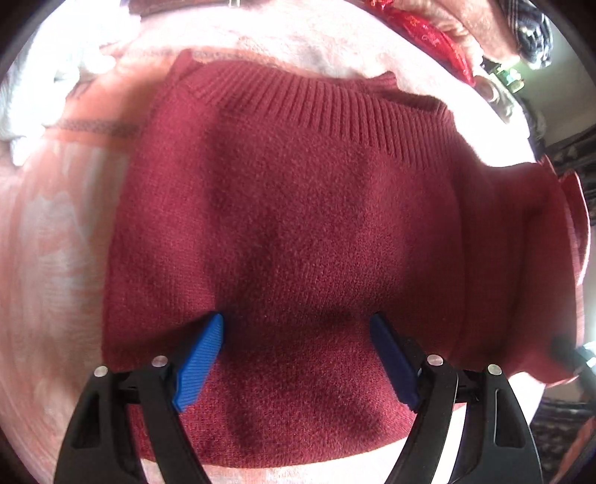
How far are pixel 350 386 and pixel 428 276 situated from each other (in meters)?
0.08

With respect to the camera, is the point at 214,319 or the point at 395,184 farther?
the point at 395,184

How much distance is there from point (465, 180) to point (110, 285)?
0.25 meters

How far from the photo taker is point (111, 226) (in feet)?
0.36

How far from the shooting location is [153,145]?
9.3cm

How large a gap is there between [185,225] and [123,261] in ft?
0.13

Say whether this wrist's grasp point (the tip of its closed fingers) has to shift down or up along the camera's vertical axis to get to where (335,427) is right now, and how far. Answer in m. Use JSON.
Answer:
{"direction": "down", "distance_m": 0.065}

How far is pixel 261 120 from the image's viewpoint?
0.378 ft

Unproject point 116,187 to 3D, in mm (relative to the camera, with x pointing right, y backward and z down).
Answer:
(-121, -112, -44)

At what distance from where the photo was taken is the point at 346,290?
0.371 feet

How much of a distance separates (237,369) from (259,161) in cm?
10.7

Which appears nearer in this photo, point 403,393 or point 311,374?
point 403,393

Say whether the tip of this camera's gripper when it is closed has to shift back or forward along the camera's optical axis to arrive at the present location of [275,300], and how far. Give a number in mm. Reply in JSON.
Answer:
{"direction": "back", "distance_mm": 24}

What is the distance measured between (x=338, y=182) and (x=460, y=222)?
0.10m

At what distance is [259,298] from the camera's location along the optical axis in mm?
106

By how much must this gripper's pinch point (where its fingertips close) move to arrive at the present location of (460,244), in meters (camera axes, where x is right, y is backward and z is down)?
(0.120, -0.006, -0.041)

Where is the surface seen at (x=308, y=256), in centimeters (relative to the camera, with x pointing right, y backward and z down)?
(0.5, -11.1, 0.2)

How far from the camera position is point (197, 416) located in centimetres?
9.1

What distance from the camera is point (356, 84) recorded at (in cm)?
15.7

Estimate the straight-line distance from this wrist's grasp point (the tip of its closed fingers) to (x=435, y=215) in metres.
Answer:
0.11

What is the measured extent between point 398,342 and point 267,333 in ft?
0.20

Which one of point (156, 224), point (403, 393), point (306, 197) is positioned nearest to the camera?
point (403, 393)

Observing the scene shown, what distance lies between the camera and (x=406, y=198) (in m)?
0.13

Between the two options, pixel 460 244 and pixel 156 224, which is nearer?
pixel 156 224

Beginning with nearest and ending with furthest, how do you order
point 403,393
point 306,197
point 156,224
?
point 403,393 < point 156,224 < point 306,197

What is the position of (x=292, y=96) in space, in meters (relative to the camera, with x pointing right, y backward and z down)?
(-0.003, -0.125, -0.103)

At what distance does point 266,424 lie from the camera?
96 millimetres
